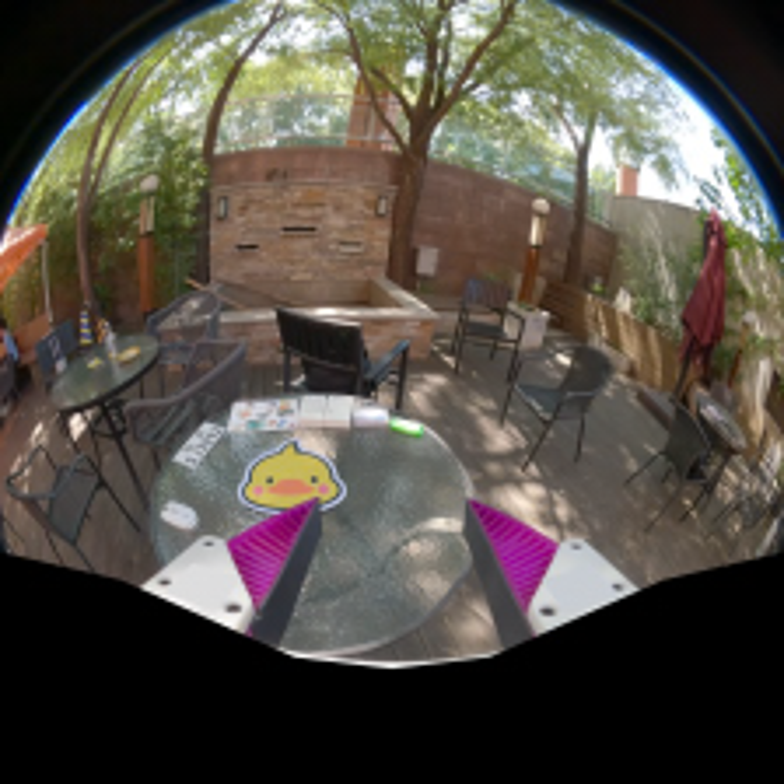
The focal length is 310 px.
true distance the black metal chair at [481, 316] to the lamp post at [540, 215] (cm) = 178
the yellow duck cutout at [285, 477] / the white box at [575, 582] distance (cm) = 69
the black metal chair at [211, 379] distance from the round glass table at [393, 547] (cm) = 82
